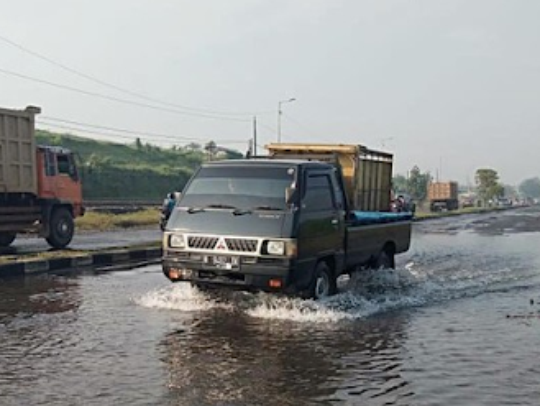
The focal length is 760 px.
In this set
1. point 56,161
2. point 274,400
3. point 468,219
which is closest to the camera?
point 274,400

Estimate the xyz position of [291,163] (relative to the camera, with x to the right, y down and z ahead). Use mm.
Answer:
(281, -514, 9895)

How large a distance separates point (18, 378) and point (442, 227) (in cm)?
3058

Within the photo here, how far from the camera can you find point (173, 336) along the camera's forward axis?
25.9 ft

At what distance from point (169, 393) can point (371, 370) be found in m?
1.87

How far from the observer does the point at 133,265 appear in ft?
52.5

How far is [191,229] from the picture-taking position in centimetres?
937

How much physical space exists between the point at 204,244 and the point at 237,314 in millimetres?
968

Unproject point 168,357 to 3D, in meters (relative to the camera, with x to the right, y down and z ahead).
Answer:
(-0.92, 1.40, 6.89)

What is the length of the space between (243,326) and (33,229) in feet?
39.7

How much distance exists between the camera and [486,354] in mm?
7308

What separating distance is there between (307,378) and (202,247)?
3316mm

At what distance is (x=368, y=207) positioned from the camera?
17129mm

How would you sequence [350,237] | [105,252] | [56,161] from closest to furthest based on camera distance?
[350,237] < [105,252] < [56,161]

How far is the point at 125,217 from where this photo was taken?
116 feet

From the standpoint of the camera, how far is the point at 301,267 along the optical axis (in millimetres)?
9064

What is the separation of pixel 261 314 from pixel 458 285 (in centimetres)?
496

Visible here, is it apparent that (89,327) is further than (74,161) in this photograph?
No

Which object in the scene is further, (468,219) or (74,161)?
(468,219)

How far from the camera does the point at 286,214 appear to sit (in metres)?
9.11

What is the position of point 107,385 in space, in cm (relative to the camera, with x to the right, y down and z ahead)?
(-126, 142, 592)

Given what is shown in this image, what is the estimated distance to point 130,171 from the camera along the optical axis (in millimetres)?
66834

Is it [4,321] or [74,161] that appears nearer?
[4,321]
